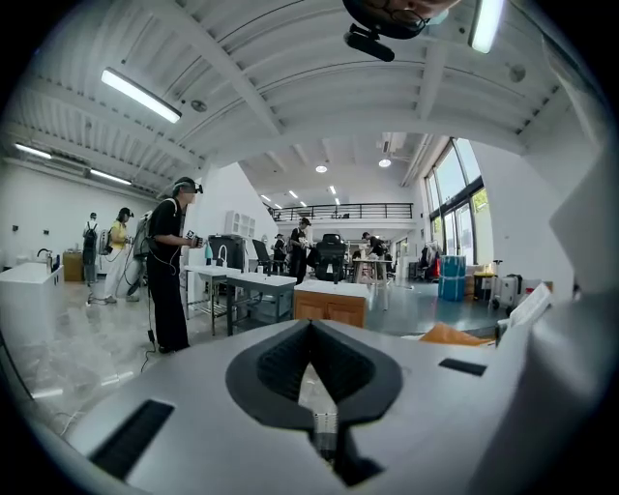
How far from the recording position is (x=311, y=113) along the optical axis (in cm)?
157.6

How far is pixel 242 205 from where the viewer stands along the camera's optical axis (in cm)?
424.8

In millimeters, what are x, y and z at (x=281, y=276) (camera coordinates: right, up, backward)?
(-333, -376, -1757)

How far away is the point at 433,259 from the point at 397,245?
203.9 centimetres

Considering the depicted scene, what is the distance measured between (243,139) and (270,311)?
270.2 centimetres

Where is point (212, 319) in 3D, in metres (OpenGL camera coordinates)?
(-1.169, -0.886, -1.467)

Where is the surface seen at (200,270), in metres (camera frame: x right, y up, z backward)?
(-1.403, -0.308, -1.626)

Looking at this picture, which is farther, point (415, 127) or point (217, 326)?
point (217, 326)

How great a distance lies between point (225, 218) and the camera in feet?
12.151

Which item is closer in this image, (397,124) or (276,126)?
(397,124)

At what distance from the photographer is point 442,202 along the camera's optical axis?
152.05 inches

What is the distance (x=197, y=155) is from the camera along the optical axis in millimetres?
2274

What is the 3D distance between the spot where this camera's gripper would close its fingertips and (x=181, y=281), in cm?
304.4

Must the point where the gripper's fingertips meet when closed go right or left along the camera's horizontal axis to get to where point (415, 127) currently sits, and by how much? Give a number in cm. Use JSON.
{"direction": "right", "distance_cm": 131.0}

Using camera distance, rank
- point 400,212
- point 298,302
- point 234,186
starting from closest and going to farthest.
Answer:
point 298,302 → point 234,186 → point 400,212

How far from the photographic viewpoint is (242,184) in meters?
4.170

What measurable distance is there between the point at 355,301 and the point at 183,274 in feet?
9.196

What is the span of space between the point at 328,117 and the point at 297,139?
0.524 meters

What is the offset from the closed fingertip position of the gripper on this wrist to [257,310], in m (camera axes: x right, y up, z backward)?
(-0.594, -0.684, -1.429)

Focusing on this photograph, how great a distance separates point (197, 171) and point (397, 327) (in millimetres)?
4437

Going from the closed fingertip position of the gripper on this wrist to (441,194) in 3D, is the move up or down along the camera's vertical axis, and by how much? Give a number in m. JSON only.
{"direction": "up", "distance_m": 1.859}

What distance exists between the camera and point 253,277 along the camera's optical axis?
1.574 meters

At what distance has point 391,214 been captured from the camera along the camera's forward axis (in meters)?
5.730

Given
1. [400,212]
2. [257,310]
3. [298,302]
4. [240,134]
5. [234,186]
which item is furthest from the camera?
[400,212]

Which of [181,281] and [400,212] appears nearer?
[181,281]

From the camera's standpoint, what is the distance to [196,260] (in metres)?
2.264

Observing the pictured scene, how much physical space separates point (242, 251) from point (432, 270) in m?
5.889
